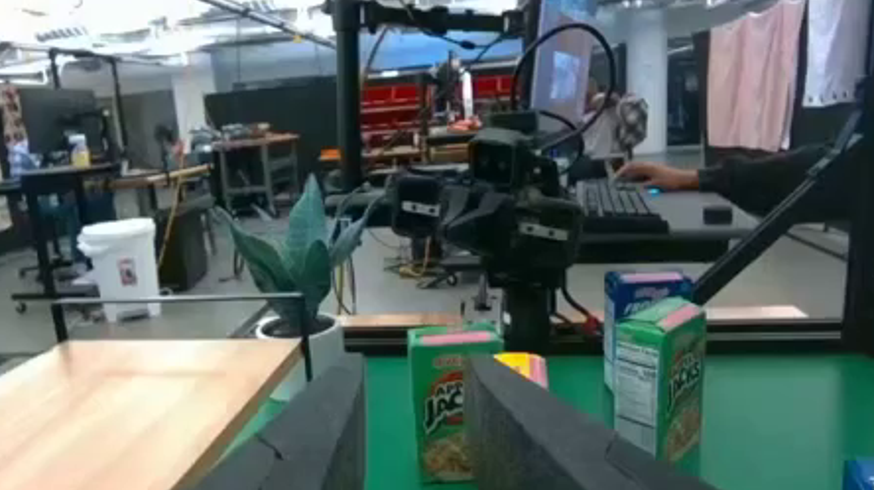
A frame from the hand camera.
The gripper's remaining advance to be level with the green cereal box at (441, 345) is 350mm.
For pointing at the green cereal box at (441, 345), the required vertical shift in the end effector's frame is down.
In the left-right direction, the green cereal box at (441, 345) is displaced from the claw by 53mm to the right.
